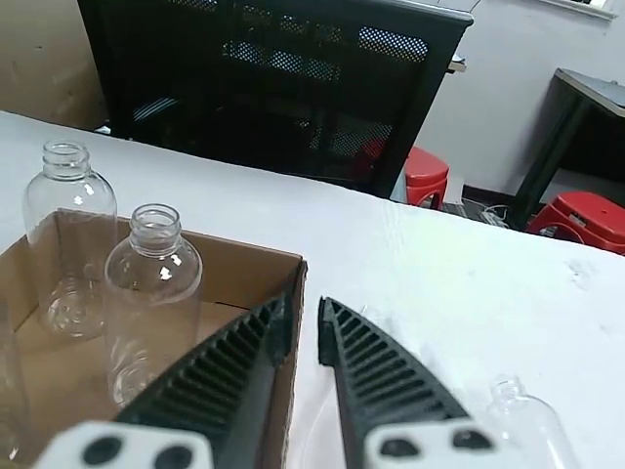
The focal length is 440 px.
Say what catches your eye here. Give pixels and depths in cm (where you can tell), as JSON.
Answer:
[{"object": "black mesh chair", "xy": [284, 89]}, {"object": "box", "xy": [245, 268], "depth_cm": 33.4}]

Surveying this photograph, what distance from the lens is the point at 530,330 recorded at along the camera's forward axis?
16.67 inches

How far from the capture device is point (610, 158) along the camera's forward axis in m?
1.99

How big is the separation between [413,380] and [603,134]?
88.56 inches

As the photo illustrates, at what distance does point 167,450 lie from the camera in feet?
0.23

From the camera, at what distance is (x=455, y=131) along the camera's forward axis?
214.4 centimetres

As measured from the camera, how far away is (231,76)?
74.1cm

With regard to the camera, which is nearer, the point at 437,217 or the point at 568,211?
the point at 437,217

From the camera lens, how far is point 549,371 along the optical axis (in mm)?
383

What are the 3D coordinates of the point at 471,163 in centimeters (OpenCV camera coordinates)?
(76.0, -36.0, 223.3)

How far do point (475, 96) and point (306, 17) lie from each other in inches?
62.72

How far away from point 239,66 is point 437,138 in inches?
64.52

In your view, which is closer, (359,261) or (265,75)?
(359,261)

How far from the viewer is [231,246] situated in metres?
0.32

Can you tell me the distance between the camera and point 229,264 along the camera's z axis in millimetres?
333

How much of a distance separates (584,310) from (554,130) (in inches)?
70.32

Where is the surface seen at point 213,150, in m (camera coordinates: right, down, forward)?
(-0.202, -0.157, 0.825)

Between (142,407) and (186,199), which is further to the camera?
(186,199)
